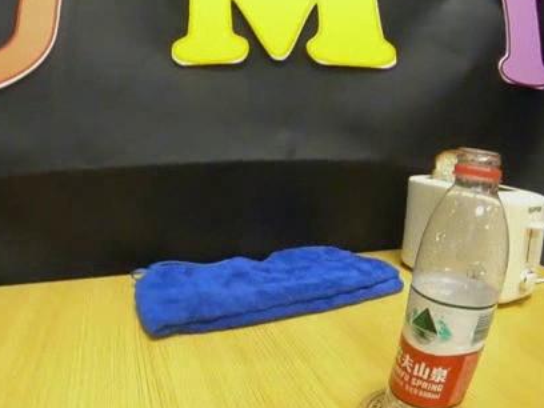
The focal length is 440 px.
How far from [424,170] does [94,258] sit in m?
0.551

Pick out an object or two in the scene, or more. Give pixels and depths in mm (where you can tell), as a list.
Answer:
- clear water bottle (450,319)
- blue towel (264,287): 498 mm

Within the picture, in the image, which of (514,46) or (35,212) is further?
(514,46)

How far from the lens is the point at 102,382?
0.325 m

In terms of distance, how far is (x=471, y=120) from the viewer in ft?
2.283

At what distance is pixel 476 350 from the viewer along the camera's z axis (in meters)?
0.233

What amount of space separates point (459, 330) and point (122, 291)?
1.500ft

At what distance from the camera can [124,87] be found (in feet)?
1.845

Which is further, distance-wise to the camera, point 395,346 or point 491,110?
point 491,110

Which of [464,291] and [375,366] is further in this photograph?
[375,366]

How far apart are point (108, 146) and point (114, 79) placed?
0.370 ft

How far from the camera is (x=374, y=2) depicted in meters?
0.635

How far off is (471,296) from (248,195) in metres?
0.426

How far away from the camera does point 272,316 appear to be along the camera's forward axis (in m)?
0.472

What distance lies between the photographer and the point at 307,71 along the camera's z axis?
0.625 meters

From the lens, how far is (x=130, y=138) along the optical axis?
22.31 inches

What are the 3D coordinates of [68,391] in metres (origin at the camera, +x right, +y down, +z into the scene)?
(-0.175, 0.179, 0.303)

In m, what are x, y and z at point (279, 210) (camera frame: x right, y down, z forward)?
(0.011, 0.009, 0.633)
